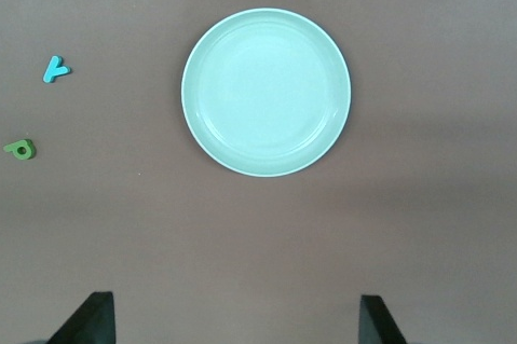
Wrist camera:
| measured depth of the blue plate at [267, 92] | 51 centimeters |
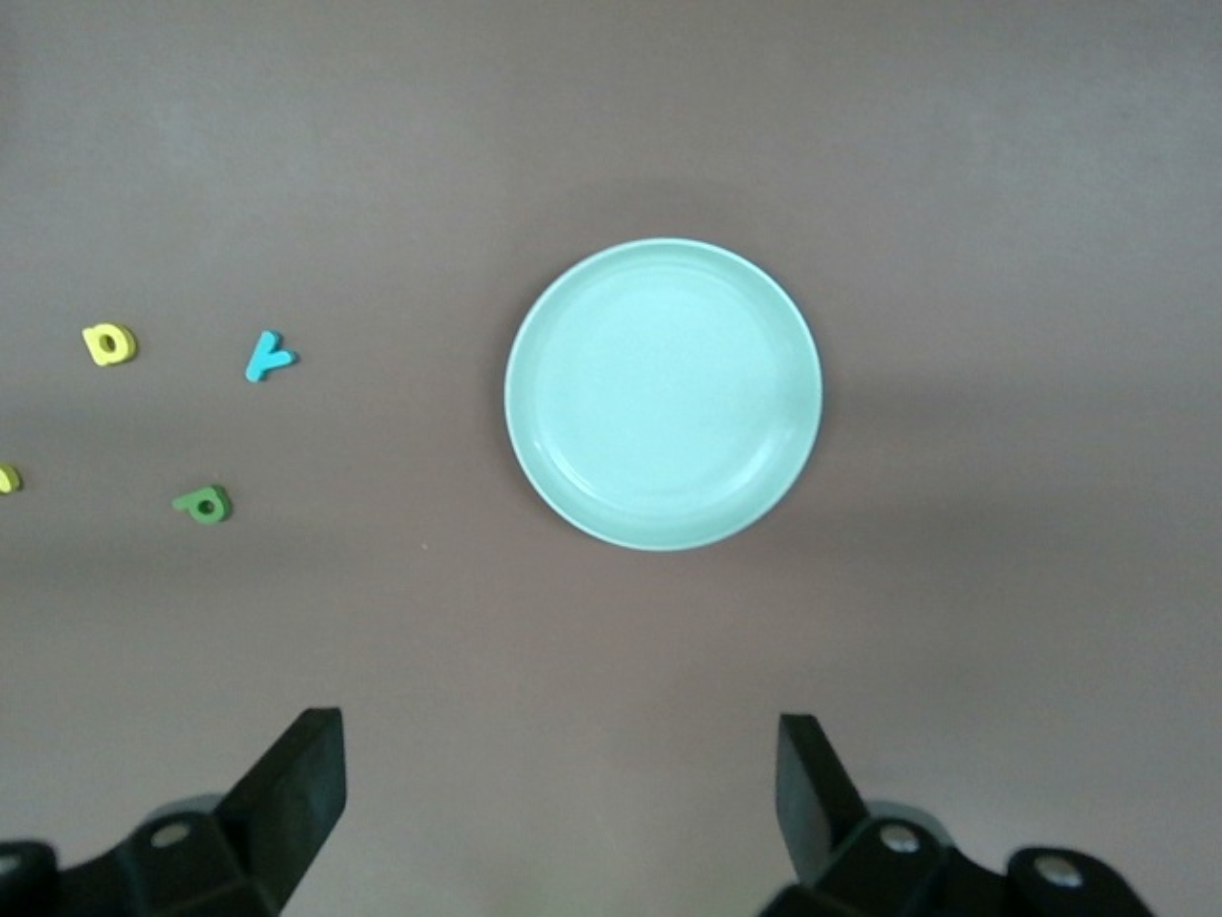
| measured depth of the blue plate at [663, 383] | 48 centimeters |
